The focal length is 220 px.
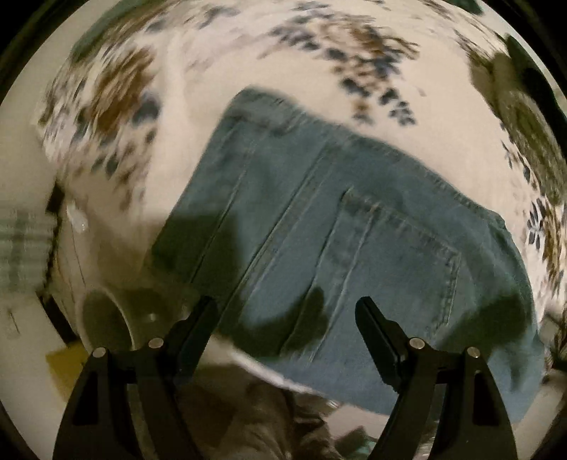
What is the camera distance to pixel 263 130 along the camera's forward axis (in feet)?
0.503

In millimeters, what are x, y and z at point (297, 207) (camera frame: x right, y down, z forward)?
(9, -22, 153)

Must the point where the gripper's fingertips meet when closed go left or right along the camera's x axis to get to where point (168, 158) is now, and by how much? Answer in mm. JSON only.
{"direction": "left", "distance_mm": 101}

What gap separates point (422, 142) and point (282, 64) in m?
0.144

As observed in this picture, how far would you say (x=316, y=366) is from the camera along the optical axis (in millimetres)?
150

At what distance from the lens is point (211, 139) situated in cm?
15.7

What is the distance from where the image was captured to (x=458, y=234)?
15.3 centimetres

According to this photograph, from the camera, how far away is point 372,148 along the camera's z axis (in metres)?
0.149

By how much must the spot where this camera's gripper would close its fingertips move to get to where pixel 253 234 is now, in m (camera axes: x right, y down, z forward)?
(-0.022, -0.038, 0.023)

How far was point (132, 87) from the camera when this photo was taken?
6.53 inches

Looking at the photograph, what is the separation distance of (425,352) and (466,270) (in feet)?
0.497

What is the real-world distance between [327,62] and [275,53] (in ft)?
0.163

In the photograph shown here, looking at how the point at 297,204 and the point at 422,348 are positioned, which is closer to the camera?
the point at 422,348

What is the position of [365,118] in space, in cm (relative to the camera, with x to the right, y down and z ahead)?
(6.6, -9.9, 14.9)

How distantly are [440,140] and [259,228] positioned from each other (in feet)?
0.604

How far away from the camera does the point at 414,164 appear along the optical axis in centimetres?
14.8

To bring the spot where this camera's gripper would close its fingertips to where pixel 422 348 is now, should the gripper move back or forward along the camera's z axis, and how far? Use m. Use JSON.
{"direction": "back", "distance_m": 0.067}

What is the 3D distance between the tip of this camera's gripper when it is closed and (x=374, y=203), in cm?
9.3

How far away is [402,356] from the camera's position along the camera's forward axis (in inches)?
2.50

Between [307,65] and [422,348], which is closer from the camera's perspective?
[422,348]

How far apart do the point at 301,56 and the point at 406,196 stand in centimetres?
16.0

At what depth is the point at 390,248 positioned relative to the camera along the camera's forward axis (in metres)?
0.152

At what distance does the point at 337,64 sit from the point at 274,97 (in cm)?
7.6

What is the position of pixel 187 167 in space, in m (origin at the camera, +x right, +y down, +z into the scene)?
(-0.081, -0.059, 0.161)
